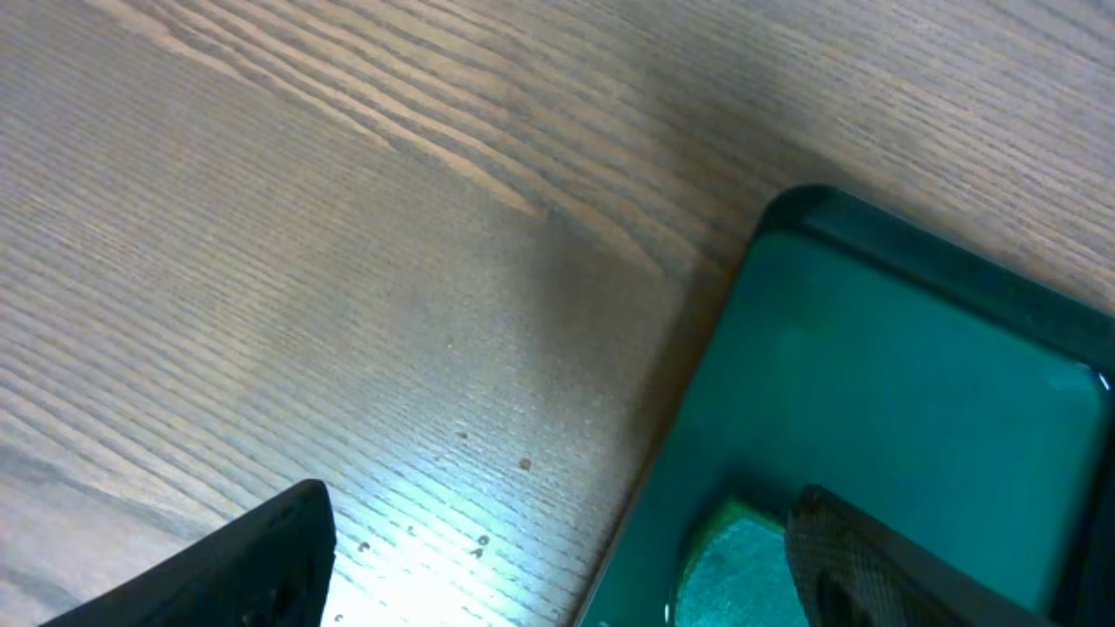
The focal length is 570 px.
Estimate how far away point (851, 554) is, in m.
0.076
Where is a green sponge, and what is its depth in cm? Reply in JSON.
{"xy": [737, 591], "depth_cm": 20.9}
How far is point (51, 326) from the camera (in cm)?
25.1
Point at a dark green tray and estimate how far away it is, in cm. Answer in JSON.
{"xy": [899, 385], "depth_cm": 25.0}
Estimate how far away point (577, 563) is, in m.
0.238
